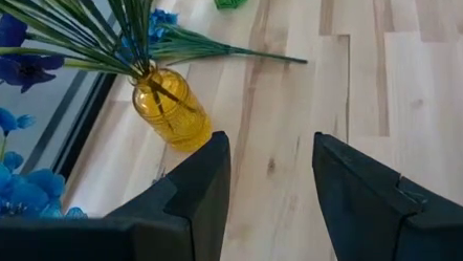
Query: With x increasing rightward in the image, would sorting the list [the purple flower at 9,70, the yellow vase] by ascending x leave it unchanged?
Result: yes
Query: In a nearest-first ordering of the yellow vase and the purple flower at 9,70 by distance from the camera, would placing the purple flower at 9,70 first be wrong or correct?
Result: correct
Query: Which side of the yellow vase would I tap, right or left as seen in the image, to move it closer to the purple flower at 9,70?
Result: right
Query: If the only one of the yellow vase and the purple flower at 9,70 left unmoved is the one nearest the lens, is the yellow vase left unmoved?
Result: no
